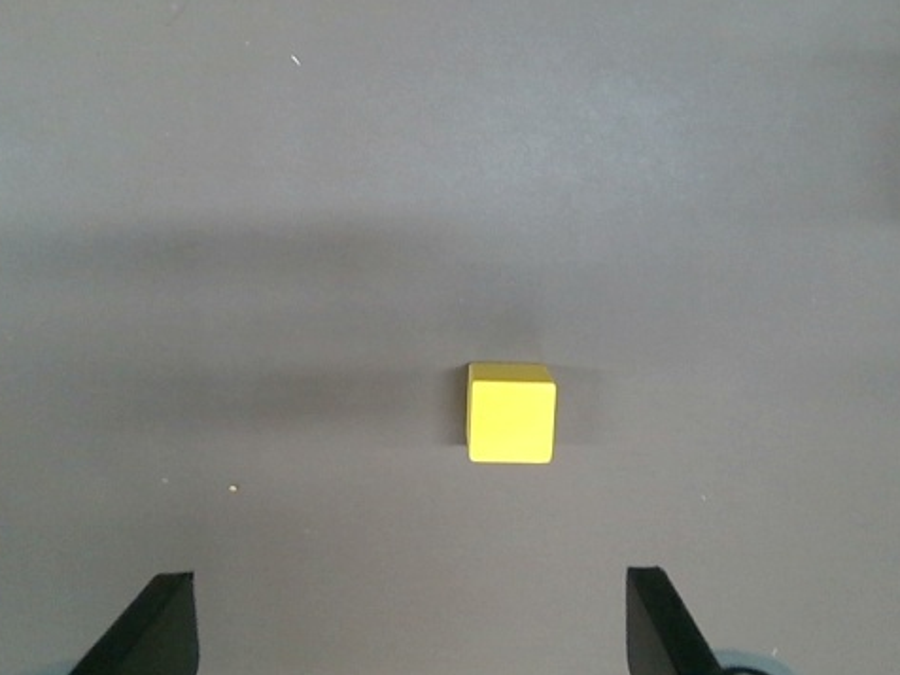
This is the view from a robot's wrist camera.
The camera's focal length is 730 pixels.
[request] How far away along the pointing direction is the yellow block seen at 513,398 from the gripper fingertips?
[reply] 0.259 m.
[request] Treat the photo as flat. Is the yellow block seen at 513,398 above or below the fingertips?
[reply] Above.
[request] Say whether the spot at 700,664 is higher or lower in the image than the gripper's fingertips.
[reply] Lower.
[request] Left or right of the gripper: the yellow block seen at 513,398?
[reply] Right.
